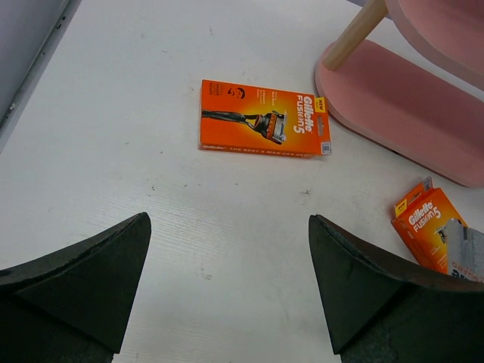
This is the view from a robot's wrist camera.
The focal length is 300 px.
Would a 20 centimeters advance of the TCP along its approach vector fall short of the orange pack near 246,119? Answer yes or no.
yes
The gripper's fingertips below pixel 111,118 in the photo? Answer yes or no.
yes
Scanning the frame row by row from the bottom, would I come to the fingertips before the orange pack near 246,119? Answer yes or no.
yes
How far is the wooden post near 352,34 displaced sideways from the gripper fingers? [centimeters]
right: 15.5 centimeters
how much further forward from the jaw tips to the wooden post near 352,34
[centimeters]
around 34.4 centimeters
